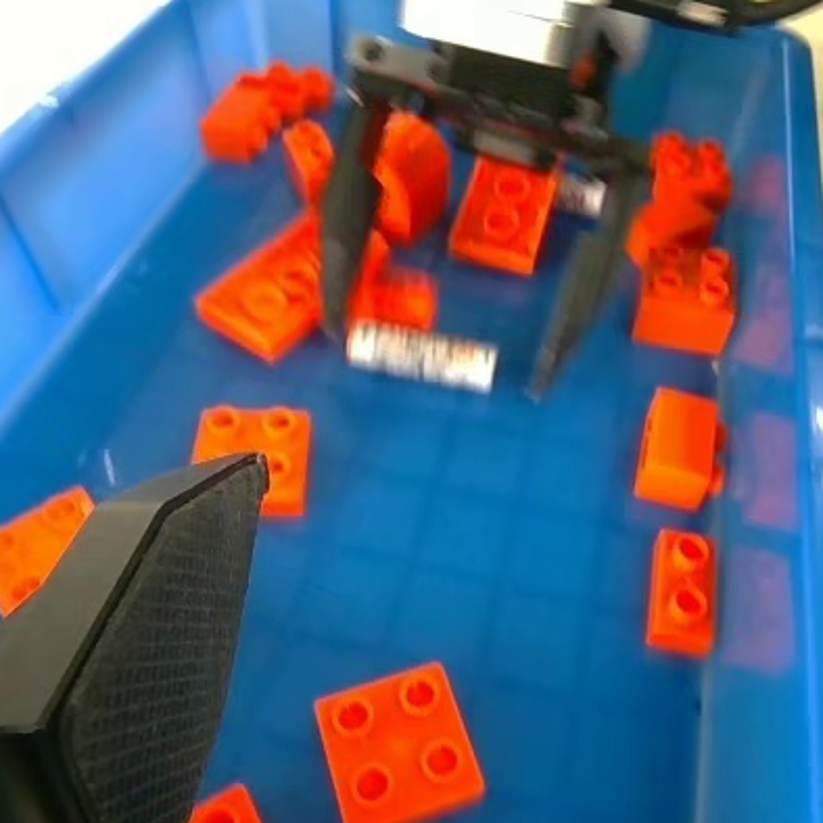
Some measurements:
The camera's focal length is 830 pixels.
Q1. What's the grasp width for the orange brick at [402, 761]? Report lengths in cm. Just the number.
A1. 2.9

